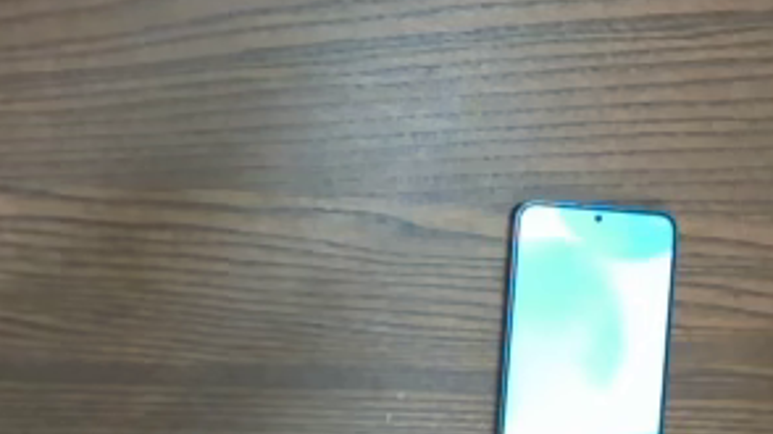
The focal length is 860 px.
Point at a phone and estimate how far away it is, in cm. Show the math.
Position in the image: (592, 261)
Edge pixels: (503, 378), (663, 390)
Apparent size = sqrt((663 - 503)^2 + (390 - 378)^2) = 160 px
Real size ≈ 7.4 cm
Depth = focal length * real size / apparent size = 860 * 7.4 / 160 = 39.8 cm
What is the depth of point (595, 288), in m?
0.379
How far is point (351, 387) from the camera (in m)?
0.371
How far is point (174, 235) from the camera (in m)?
0.360
